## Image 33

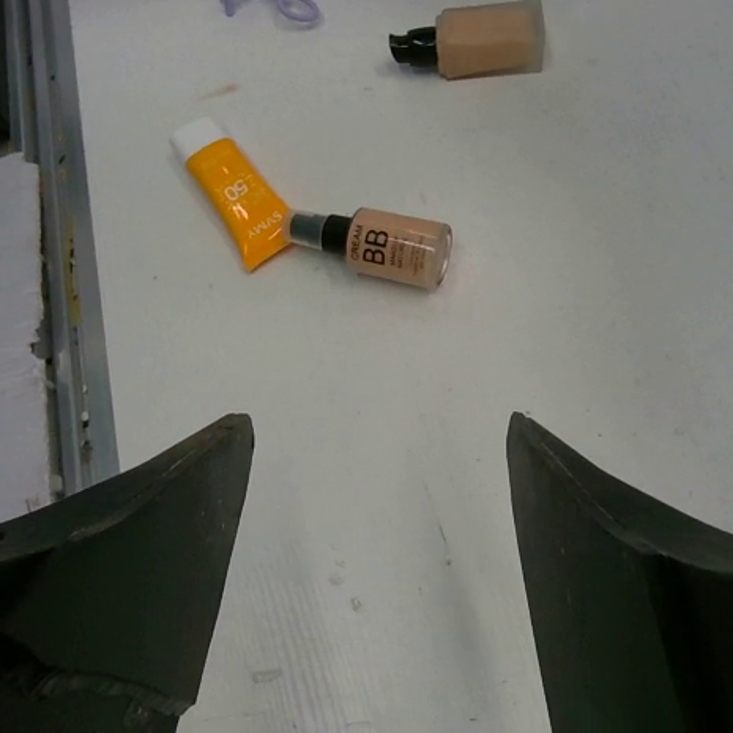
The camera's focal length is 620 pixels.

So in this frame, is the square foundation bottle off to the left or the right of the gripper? Right
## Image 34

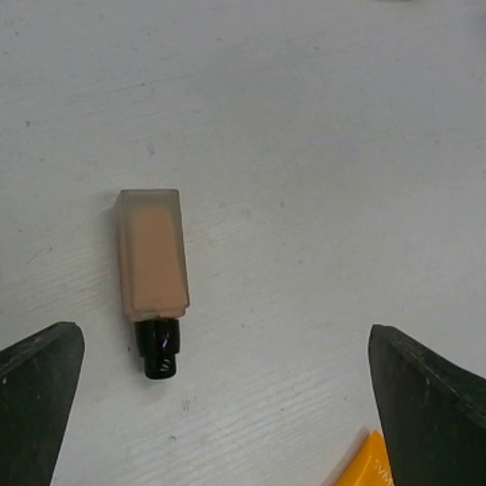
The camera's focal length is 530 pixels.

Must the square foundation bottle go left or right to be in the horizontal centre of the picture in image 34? Right
